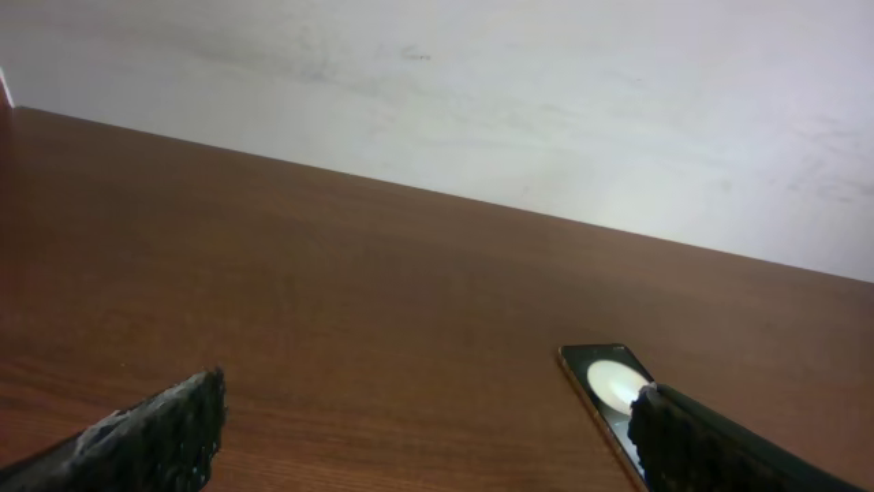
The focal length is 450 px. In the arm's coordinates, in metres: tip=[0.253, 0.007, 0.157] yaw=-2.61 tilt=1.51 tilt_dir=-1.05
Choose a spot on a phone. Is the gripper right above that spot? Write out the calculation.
Phone: at (608, 380)
Going straight down, the gripper lands: below the image
Offset right in the image ≈ 0.170 m
Offset up in the image ≈ 0.191 m
Image right, in the arm's axes = (cos(yaw), sin(yaw)) = (cos(-2.61), sin(-2.61)) = (-0.862, -0.507)
Image up, in the arm's axes = (-sin(yaw), cos(yaw)) = (0.507, -0.862)
Move = offset right × image right + offset up × image up = 0.170 × (-0.862, -0.507) + 0.191 × (0.507, -0.862) = (-0.050, -0.251) m
Goal = tip + move = (0.253, 0.007) + (-0.050, -0.251) = (0.203, -0.244) m
Length of the move = √((-0.050)² + (-0.251)²) = 0.256 m
Lined up (within 0.02 m)? 0.256 ≥ 0.02, so no
